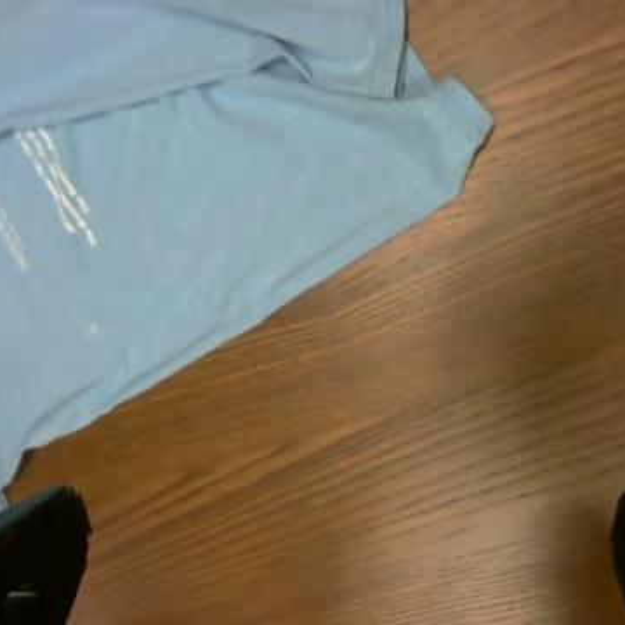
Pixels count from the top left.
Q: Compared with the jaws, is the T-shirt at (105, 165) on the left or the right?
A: left
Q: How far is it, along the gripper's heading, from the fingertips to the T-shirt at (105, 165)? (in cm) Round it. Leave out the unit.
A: 31
